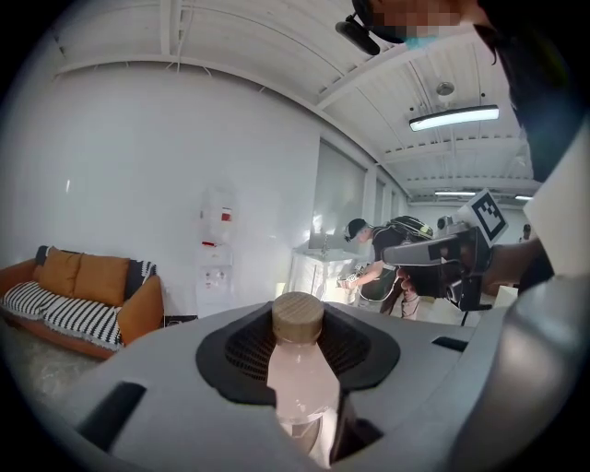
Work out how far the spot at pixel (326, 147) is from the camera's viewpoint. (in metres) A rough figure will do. 2.02 metres.
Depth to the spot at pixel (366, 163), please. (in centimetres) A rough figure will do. 256 centimetres, roughly.
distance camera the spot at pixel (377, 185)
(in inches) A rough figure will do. It's roughly 121 inches from the lens.
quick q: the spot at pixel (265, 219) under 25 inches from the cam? No.
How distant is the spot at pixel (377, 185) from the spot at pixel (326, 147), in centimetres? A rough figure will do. That's roughly 188 centimetres.
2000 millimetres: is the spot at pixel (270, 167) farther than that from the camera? No.
